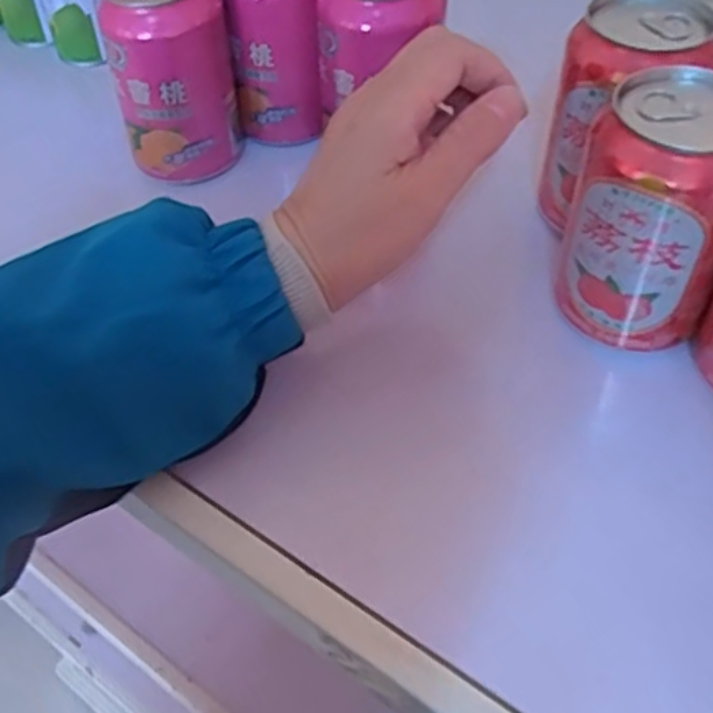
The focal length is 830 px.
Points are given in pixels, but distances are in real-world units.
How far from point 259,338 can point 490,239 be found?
18.1cm

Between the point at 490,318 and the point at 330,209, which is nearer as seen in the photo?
the point at 330,209

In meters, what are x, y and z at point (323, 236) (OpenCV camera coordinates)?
(-0.013, -0.046, 0.317)

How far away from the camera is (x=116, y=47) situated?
1.283 feet

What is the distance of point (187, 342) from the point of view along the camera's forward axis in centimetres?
30.8

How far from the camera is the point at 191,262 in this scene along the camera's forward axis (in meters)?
0.313

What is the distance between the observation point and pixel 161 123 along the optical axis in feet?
1.402

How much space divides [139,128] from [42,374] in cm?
18.8

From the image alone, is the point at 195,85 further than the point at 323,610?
Yes

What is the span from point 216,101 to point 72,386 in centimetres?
19.8

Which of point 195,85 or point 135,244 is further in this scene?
point 195,85

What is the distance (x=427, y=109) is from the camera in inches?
12.54

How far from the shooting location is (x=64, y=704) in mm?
1397

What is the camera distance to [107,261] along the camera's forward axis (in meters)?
0.314

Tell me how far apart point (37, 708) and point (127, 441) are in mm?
1274

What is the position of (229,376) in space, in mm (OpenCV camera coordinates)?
(-50, 7, 325)

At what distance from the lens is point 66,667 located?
133.9cm

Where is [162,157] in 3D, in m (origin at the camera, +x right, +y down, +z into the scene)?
(-0.107, -0.110, 0.442)

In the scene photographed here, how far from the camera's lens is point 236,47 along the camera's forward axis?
0.432 meters

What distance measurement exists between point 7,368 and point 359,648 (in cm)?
16.2

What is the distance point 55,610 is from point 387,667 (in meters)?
0.878
